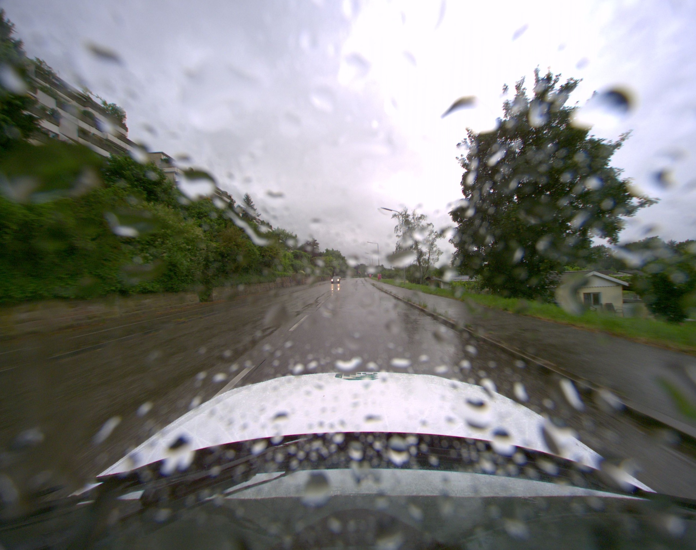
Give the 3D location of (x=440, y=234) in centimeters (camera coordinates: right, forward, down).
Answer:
(1679, 4988, -742)

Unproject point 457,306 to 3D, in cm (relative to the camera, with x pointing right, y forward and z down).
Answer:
(430, 1071, 132)

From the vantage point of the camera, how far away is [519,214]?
12.9 meters

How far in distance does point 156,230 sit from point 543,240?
2010cm

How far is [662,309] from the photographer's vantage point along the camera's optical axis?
1165 cm

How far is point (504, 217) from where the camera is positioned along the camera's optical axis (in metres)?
13.4

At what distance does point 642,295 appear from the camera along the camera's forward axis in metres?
12.2

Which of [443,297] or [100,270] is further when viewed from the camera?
[443,297]

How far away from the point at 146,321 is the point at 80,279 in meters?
2.37

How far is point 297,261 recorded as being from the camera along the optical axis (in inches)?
1880

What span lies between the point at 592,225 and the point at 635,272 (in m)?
2.82

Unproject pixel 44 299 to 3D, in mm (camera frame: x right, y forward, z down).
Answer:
(-9137, 7705, 774)

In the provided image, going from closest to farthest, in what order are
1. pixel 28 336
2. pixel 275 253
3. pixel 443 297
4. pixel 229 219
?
pixel 28 336
pixel 443 297
pixel 229 219
pixel 275 253

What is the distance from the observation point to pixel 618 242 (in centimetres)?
1221

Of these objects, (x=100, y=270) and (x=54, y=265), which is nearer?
(x=54, y=265)

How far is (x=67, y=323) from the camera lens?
8.27 meters

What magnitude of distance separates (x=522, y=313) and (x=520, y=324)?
1.62m

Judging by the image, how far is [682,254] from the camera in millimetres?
10989

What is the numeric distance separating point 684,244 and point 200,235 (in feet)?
75.8

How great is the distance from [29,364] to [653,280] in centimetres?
2125

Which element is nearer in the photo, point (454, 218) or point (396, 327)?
point (396, 327)

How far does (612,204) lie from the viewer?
12.8 meters

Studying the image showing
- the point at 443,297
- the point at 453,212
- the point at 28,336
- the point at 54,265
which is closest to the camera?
the point at 28,336
